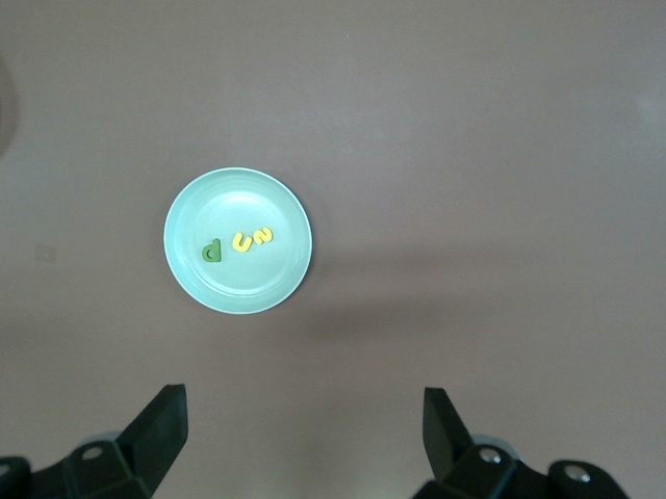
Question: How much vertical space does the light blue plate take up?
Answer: 1.8 cm

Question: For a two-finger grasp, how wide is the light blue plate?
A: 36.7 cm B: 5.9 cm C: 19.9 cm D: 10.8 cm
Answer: C

